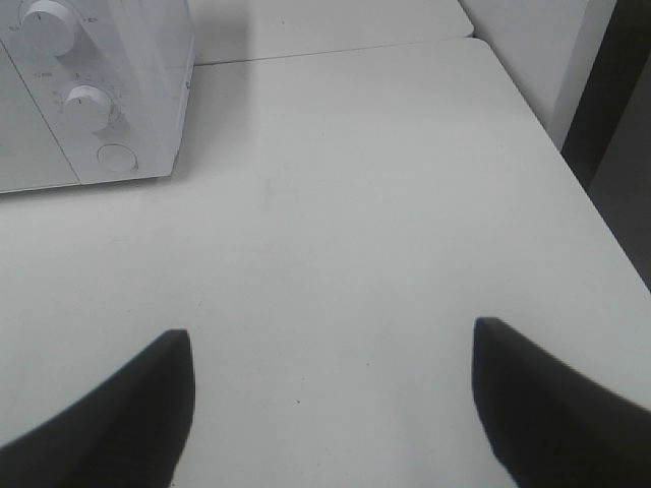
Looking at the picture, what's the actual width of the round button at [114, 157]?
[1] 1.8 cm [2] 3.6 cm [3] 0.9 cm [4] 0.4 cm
[2]
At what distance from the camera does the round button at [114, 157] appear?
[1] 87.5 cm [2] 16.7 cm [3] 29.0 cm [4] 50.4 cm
[4]
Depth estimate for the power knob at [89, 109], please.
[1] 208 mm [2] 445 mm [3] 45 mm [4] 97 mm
[2]
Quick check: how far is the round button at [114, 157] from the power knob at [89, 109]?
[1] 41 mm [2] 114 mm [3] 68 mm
[3]
